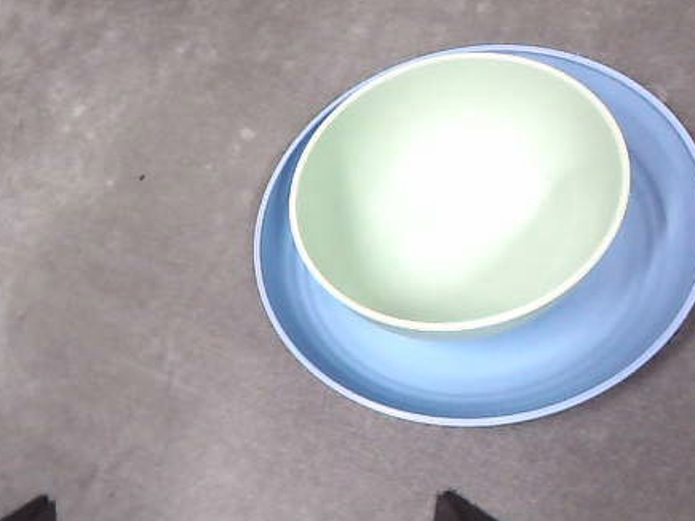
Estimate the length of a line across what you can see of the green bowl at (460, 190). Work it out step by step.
True size ≈ 13.4 cm
Opposite edges: (291, 192), (628, 192)
Size in pixels = 628 - 291 = 337 px
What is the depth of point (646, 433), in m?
0.296
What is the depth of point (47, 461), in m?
0.378
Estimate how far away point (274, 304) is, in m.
0.351
